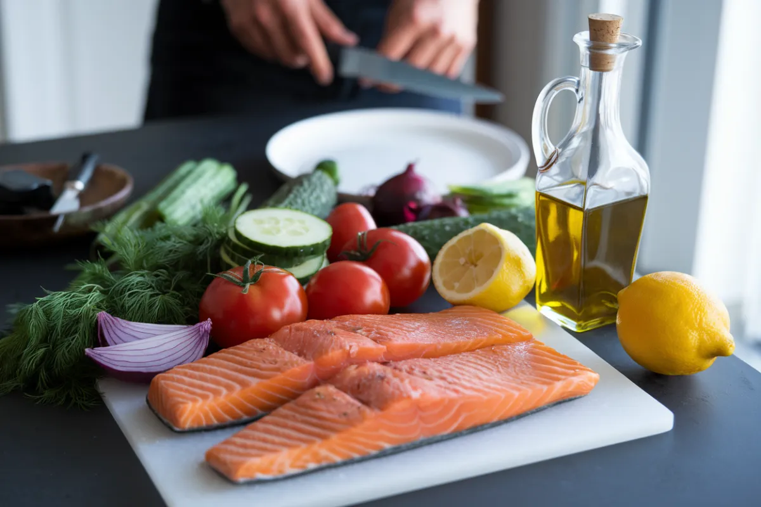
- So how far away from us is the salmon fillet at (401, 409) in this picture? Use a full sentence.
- Seen from the camera, the salmon fillet at (401, 409) lies at a depth of 720 millimeters.
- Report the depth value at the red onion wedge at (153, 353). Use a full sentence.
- The camera's distance to the red onion wedge at (153, 353) comes out to 786 millimeters.
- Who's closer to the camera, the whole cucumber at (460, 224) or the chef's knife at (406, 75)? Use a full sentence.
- Looking at the whole cucumber at (460, 224) and the chef's knife at (406, 75), what sits nearer the lens is the whole cucumber.
